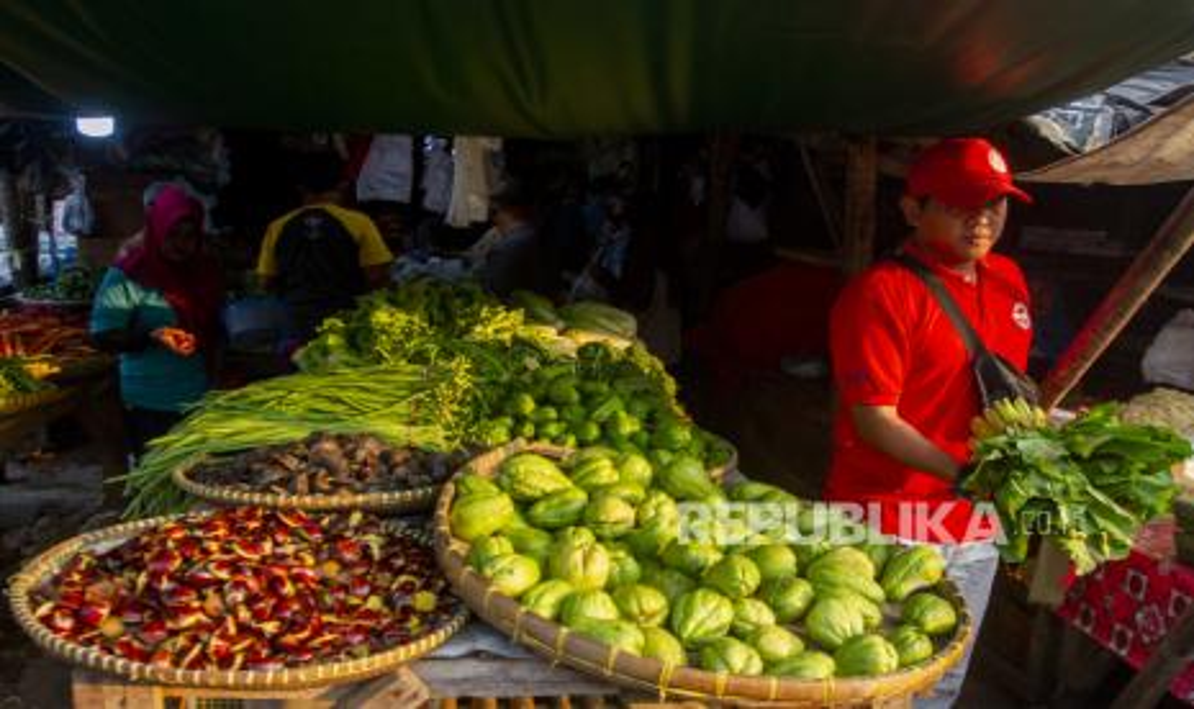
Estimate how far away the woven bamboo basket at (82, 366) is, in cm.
599.6
